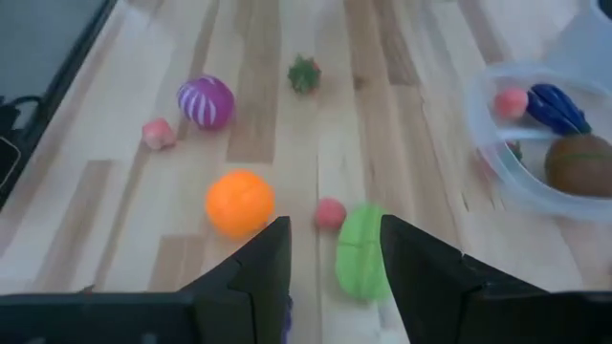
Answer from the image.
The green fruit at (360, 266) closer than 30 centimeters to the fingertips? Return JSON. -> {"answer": true}
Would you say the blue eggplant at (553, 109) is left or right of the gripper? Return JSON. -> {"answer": "right"}
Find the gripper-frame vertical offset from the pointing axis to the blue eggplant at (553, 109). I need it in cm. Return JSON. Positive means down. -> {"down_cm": -0.7}
